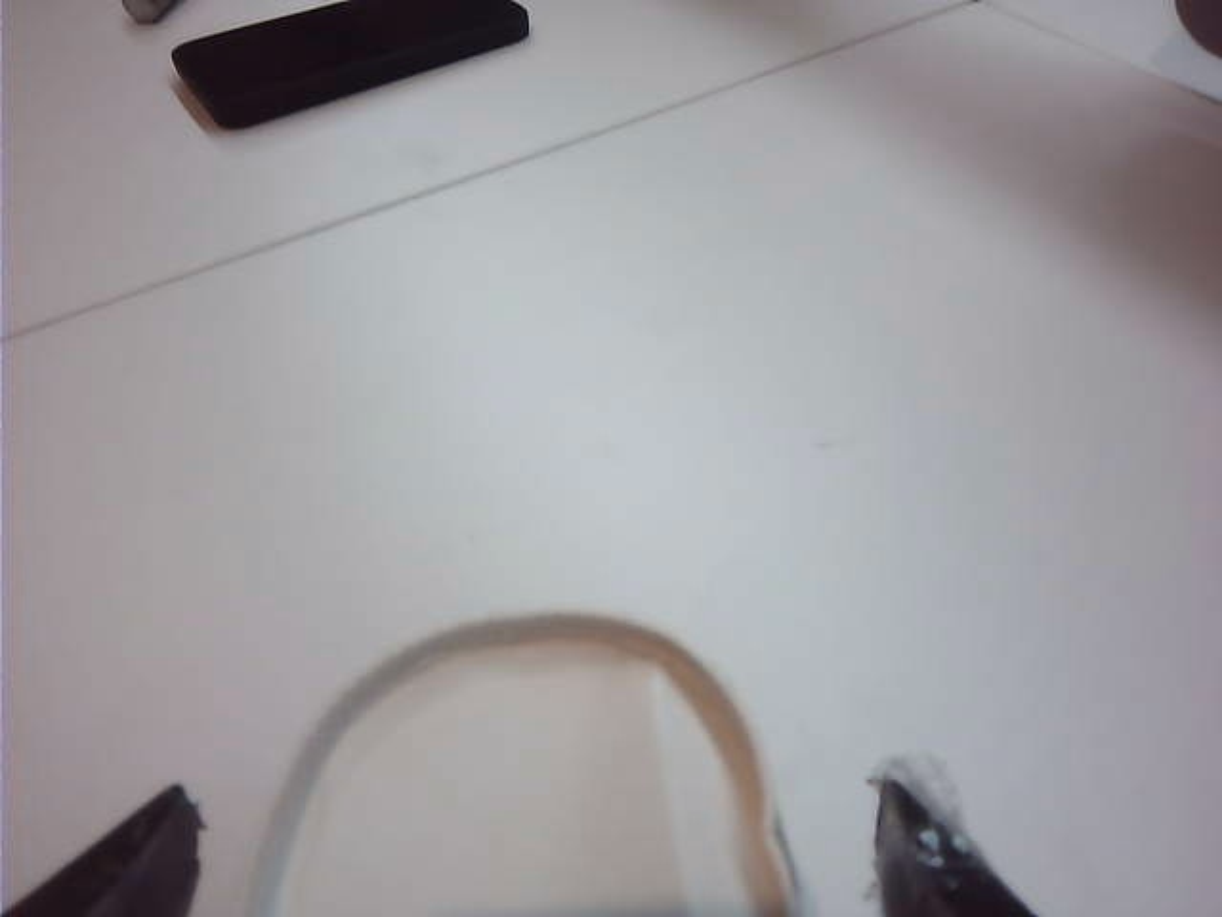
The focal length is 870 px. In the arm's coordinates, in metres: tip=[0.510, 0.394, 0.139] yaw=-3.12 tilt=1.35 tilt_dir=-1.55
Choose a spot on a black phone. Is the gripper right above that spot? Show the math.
Black phone: at (260, 71)
Spot straight below the gripper: below the image
Error right in the image ≈ -0.167 m
Error up in the image ≈ 0.370 m
Image right, in the arm's axes = (cos(yaw), sin(yaw)) = (cos(-3.12), sin(-3.12)) = (-1.000, -0.022)
Image up, in the arm's axes = (-sin(yaw), cos(yaw)) = (0.022, -1.000)
Move = error right · image right + error up · image up = -0.167 · (-1.000, -0.022) + 0.370 · (0.022, -1.000) = (0.175, -0.366) m
Goal = tip + move = (0.510, 0.394) + (0.175, -0.366) = (0.685, 0.028) m
Length of the move = √(0.175² + (-0.366)²) = 0.406 m
Lined up (within 0.02 m)? 0.406 ≥ 0.02, so no
